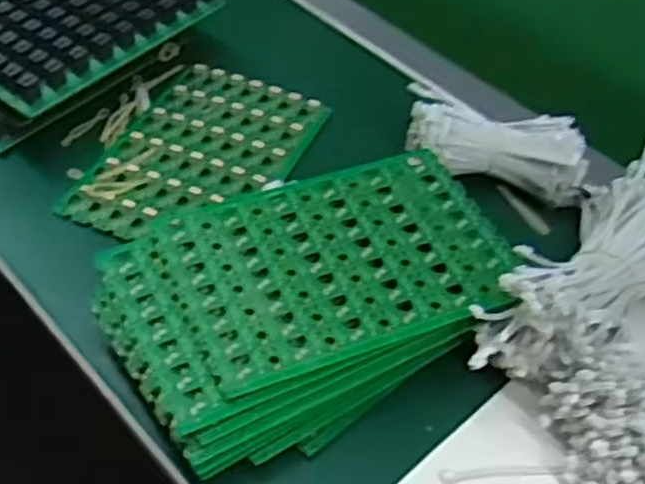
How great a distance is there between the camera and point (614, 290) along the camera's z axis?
1.438 ft

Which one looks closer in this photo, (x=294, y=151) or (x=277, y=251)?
(x=277, y=251)

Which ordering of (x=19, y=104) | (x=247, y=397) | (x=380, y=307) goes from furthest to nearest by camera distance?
1. (x=19, y=104)
2. (x=380, y=307)
3. (x=247, y=397)

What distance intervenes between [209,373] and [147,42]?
28.8 centimetres

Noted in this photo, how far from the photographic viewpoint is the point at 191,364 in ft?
1.27

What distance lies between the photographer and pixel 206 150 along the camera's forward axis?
0.55 m

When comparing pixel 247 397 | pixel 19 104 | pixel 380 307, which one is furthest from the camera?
pixel 19 104

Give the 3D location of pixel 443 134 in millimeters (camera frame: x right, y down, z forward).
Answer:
(77, -69, 525)

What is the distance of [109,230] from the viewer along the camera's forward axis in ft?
1.61

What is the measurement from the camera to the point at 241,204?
0.45m

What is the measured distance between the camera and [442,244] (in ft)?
1.47

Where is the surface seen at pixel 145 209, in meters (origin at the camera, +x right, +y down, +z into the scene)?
(-0.115, -0.021, 0.502)

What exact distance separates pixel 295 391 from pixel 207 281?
0.08 metres

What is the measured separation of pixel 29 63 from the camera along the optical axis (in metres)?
0.52

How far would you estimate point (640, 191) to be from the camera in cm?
48.4

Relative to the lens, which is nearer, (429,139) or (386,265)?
(386,265)

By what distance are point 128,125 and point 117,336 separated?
0.21 meters

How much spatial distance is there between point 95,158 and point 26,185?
5.0 centimetres

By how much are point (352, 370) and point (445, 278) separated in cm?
7.7

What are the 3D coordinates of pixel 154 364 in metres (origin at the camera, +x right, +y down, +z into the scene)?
(-0.085, 0.062, 0.388)

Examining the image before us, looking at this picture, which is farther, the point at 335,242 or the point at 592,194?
the point at 592,194

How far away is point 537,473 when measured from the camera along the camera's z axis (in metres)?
0.41

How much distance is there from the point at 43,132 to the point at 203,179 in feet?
0.39
